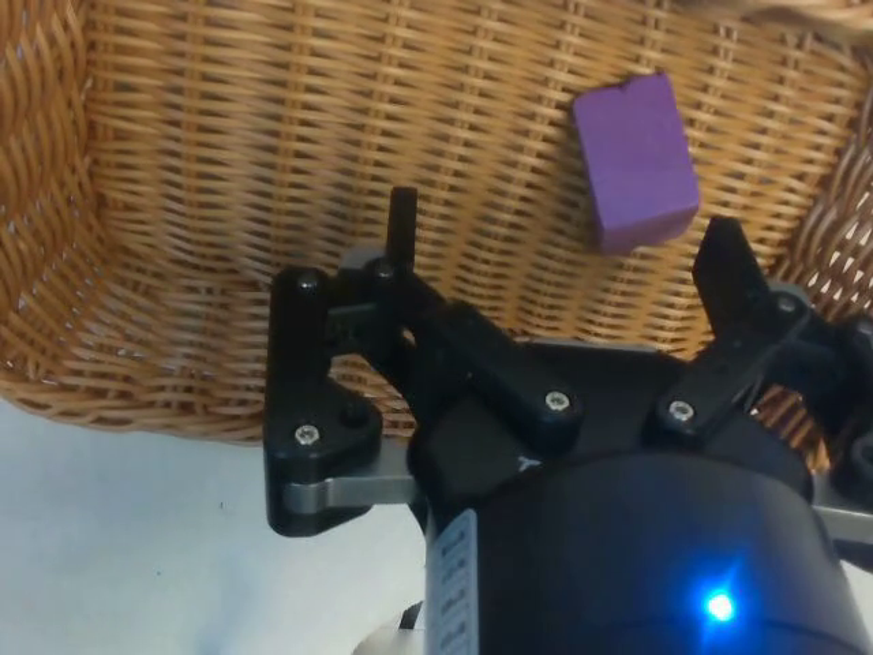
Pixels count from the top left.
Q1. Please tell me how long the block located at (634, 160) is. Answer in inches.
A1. Best guess, 2.1 in.

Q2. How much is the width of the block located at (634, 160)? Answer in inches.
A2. 1.2 in, roughly.

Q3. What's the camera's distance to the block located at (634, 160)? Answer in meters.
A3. About 0.249 m from the camera.

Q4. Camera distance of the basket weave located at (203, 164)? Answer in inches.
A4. It's 10.4 in away.

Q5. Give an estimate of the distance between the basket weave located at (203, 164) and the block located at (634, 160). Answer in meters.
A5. I'd say 0.133 m.

